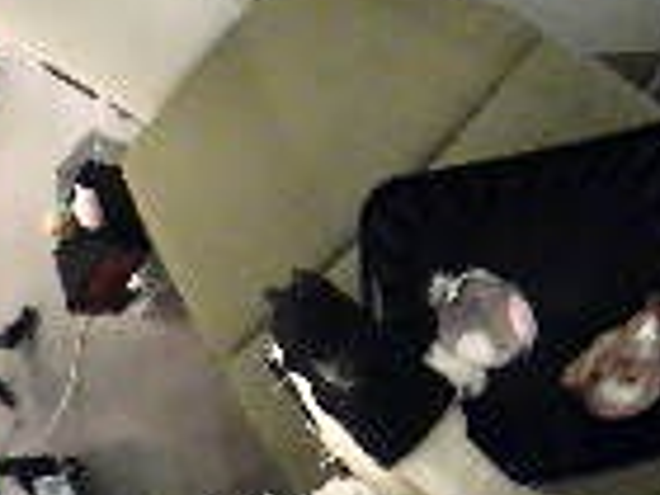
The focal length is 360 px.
- the surface at x=238, y=115 distance from the surface at x=58, y=143: 2.09 m.
- range the surface at x=370, y=266 to the surface at x=205, y=115: 0.52 m.
- direct distance the surface at x=205, y=148–the surface at x=82, y=436: 1.40 m.
